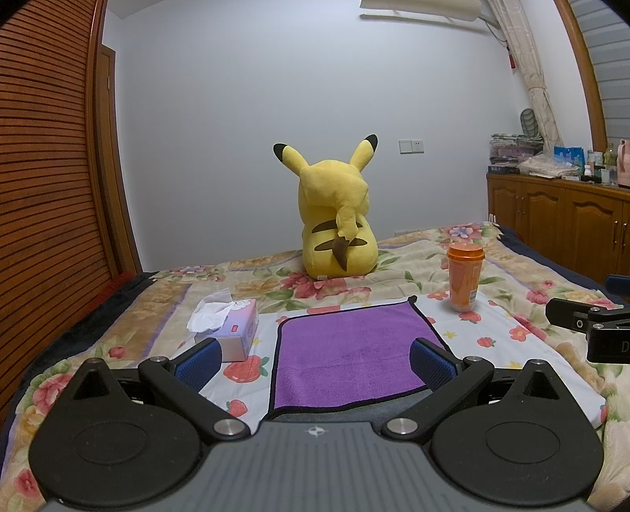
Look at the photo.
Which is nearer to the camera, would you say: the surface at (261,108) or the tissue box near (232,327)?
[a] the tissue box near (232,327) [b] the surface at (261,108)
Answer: [a]
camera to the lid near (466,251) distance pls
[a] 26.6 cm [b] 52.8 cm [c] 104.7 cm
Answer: [b]
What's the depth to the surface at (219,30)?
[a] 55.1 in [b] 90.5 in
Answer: [a]
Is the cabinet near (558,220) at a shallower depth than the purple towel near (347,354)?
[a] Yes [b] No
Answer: [b]
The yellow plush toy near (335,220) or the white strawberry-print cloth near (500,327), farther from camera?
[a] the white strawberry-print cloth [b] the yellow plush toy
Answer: [b]
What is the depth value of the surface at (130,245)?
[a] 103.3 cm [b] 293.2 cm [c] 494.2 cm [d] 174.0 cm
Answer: [d]
